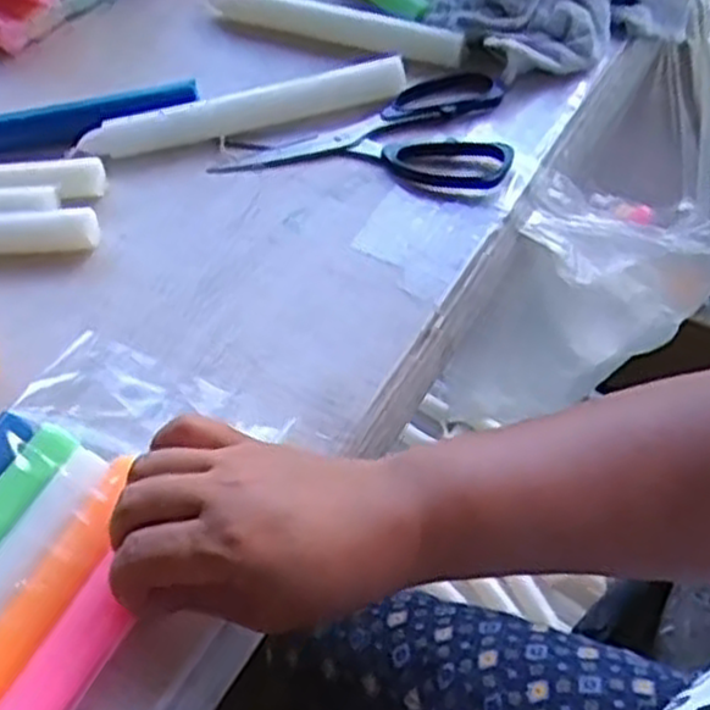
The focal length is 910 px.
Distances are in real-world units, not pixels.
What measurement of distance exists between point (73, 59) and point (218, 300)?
12.38 inches

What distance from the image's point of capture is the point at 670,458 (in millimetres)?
362

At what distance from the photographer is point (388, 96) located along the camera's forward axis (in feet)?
1.92

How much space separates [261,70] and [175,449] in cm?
36.5

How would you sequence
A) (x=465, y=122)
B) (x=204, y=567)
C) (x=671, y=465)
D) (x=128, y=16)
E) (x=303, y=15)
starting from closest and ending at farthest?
(x=204, y=567)
(x=671, y=465)
(x=465, y=122)
(x=303, y=15)
(x=128, y=16)

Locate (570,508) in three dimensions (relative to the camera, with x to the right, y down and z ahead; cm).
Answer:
(8.5, 6.0, 35.8)

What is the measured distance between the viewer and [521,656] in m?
0.51

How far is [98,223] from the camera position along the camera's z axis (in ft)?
1.76

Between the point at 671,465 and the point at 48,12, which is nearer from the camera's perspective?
the point at 671,465

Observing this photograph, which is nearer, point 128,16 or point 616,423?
point 616,423

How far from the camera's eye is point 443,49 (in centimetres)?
59.8

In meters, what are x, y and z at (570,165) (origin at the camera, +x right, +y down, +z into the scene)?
(0.135, -0.118, 0.579)

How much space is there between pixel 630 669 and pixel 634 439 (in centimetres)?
19.8

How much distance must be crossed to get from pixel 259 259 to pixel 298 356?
0.245 feet

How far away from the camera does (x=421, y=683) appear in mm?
521

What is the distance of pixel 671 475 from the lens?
0.36 metres

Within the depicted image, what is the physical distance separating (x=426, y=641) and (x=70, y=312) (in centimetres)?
28.3

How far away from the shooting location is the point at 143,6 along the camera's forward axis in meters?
0.72

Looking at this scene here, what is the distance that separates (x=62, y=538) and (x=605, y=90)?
0.43 meters

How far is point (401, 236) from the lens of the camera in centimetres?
52.0

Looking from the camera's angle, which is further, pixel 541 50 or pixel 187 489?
pixel 541 50

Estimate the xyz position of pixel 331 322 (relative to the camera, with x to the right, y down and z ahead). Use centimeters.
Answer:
(-1.3, -1.7, 48.1)

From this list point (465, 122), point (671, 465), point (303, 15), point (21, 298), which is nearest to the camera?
point (671, 465)
